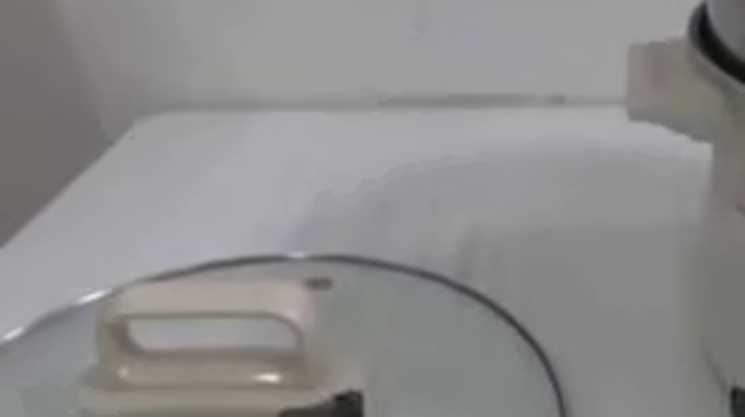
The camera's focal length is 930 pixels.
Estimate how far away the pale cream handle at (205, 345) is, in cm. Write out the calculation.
Real size ≈ 4.5 cm
Endpoints: (205, 281), (205, 387)
Size in the image = 387 − 281 = 106 px
Depth = focal length × real size ÷ size in the image = 930 × 4.5 ÷ 106 = 39.5 cm
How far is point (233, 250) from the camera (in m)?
0.56
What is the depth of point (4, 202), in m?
0.84
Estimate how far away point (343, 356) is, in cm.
40.9
